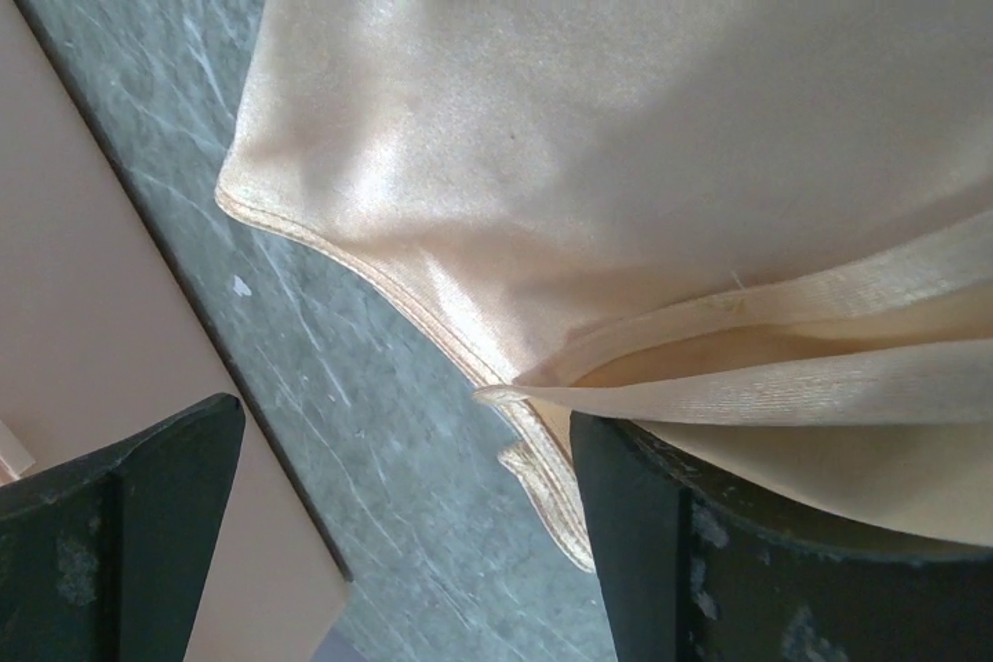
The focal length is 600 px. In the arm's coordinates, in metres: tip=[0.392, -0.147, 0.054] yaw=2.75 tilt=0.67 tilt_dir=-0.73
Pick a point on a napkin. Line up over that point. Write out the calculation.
Napkin: at (617, 152)
Spot straight below the gripper: (471, 343)
Gap right in the image ~ 0.030 m
Gap up in the image ~ 0.062 m
Image right, in the arm's axes = (cos(yaw), sin(yaw)) = (cos(2.75), sin(2.75)) = (-0.924, 0.382)
Image up, in the arm's axes = (-sin(yaw), cos(yaw)) = (-0.382, -0.924)
Move = gap right * image right + gap up * image up = 0.030 * (-0.924, 0.382) + 0.062 * (-0.382, -0.924) = (-0.051, -0.046) m
Goal = tip + move = (0.392, -0.147) + (-0.051, -0.046) = (0.341, -0.193) m
Distance to move = sqrt((-0.051)**2 + (-0.046)**2) = 0.069 m
Lined up before the move (within 0.02 m)? 0.069 >= 0.02, so no
